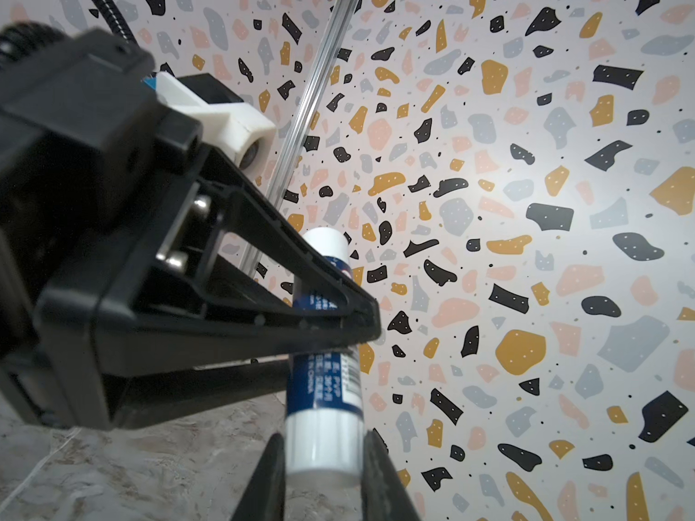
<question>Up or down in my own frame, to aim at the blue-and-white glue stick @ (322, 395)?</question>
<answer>up</answer>
